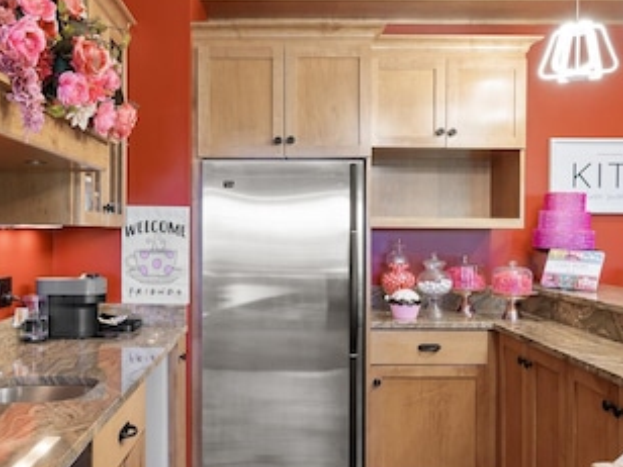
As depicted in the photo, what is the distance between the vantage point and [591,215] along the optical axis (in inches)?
170

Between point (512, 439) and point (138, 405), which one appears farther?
point (512, 439)

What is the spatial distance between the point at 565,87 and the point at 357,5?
4.83 ft

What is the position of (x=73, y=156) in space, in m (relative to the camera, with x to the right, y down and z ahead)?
(-0.76, -0.24, 2.03)

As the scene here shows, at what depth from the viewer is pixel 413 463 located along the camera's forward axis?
3388 mm

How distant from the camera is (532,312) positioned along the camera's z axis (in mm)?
3864

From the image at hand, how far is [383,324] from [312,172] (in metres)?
0.87

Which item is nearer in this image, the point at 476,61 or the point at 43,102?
the point at 43,102

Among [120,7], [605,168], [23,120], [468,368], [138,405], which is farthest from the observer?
[605,168]

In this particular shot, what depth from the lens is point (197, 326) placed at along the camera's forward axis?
3242 millimetres

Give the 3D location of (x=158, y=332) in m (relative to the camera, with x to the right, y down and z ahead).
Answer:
(-0.69, 0.44, 2.87)

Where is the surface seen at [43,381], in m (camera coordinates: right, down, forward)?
(-0.85, 0.47, 2.00)

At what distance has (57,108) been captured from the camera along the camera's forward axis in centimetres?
178

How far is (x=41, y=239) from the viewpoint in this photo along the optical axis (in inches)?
119

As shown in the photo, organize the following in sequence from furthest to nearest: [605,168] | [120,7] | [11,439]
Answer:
1. [605,168]
2. [120,7]
3. [11,439]

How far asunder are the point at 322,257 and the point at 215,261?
1.76 feet

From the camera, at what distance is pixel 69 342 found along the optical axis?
256 centimetres

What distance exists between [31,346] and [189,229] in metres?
1.01

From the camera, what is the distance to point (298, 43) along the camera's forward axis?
338cm

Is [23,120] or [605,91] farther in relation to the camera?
[605,91]

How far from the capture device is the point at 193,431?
10.7 ft

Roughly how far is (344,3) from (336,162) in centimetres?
114

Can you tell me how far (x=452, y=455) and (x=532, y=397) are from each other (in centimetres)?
62
